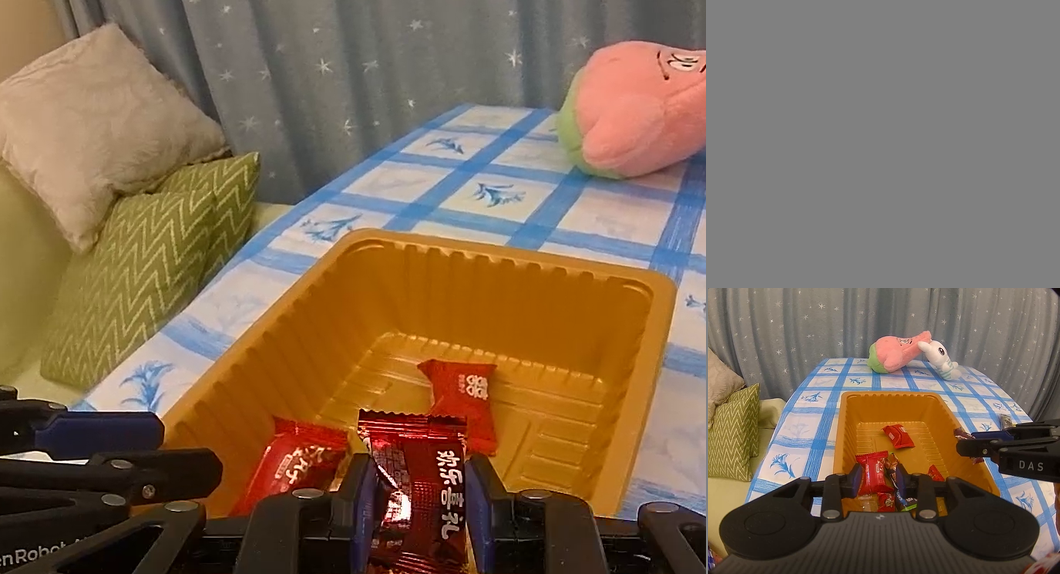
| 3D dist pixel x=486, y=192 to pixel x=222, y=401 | 13.9 in |
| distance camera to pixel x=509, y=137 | 26.4 in |
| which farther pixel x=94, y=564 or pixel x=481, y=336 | pixel x=481, y=336 |
